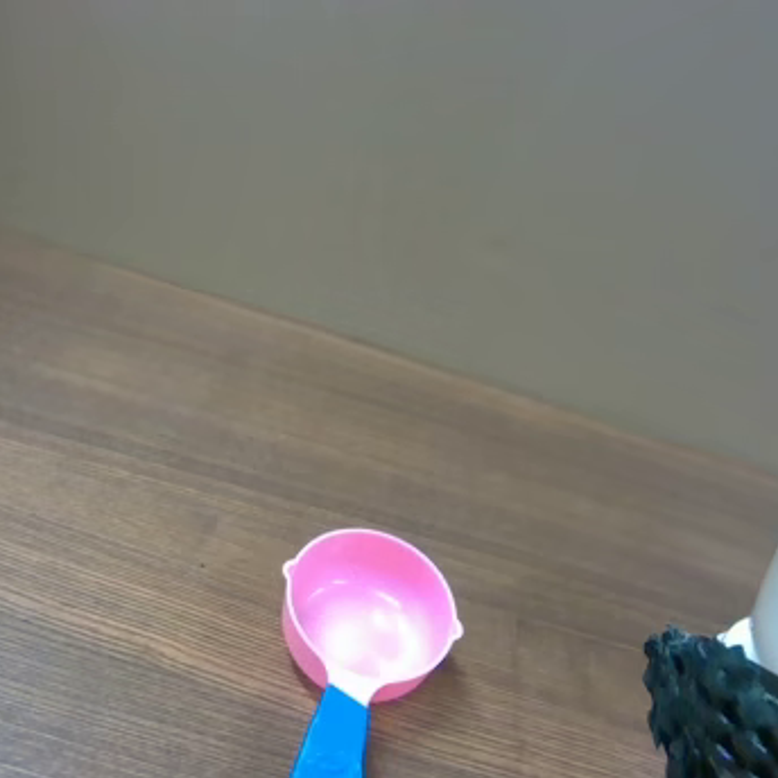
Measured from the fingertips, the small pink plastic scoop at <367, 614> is 0.26 meters away.
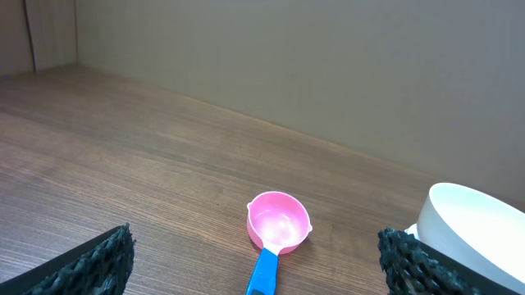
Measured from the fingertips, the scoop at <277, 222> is 0.26 meters away.
